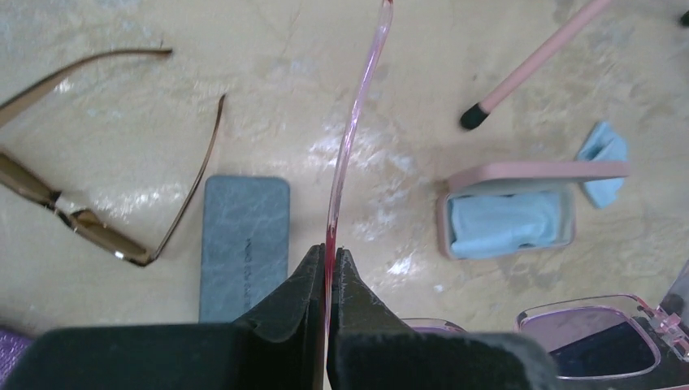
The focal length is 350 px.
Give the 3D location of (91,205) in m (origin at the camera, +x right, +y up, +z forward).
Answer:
(-0.206, -0.006, 0.275)

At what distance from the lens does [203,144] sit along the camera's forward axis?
0.979ft

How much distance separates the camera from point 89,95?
27.7 centimetres

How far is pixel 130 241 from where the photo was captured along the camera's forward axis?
0.27 metres

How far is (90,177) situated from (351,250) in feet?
0.74

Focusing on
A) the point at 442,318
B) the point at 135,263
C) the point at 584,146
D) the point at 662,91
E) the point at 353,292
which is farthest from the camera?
the point at 662,91

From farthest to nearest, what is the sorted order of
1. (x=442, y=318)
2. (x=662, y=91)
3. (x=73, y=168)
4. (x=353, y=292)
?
(x=662, y=91) → (x=442, y=318) → (x=73, y=168) → (x=353, y=292)

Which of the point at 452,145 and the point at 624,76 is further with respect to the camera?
the point at 624,76

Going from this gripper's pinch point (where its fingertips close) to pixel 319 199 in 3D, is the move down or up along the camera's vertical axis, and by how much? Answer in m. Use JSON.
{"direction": "up", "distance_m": 0.023}

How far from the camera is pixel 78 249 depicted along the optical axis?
0.891 ft

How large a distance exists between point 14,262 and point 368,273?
281 mm

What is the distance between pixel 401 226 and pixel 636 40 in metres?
0.39

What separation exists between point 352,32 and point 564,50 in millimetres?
257

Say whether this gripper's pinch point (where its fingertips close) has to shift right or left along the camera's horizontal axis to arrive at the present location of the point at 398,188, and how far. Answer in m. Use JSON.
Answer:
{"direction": "right", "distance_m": 0.056}

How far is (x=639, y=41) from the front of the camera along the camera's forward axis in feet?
1.43

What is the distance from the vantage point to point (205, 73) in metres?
0.30

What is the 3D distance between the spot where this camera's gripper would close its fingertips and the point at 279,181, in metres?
0.15

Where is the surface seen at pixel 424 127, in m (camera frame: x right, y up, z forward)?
(0.075, 0.071, 0.353)

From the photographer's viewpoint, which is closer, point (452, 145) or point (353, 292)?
point (353, 292)

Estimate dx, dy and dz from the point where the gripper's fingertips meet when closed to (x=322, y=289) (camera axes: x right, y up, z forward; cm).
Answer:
(0.0, -0.2, -4.9)

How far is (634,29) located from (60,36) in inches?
24.18

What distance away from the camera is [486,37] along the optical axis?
37.6 centimetres

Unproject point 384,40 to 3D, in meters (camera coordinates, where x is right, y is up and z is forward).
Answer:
(0.034, 0.155, 0.342)

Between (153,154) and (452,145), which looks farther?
(452,145)

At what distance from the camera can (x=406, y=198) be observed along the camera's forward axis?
13.61 inches

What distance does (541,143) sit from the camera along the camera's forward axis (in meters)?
0.39

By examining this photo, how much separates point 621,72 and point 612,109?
0.05 m
